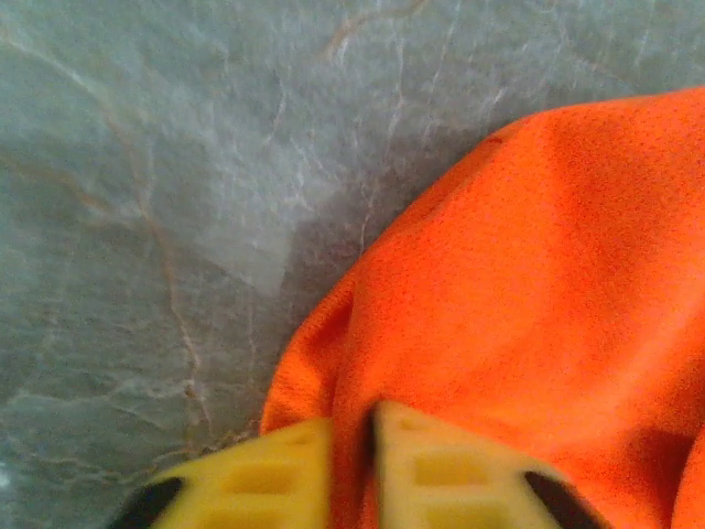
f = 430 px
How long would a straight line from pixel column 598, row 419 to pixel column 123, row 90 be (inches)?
about 5.6 inches
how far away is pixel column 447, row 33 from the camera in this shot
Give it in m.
about 0.103 metres
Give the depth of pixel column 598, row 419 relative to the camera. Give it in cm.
about 12.3 centimetres
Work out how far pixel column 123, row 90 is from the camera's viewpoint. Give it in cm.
about 7.6 centimetres
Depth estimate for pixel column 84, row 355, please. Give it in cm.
about 7.9 centimetres
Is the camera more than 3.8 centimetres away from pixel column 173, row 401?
yes
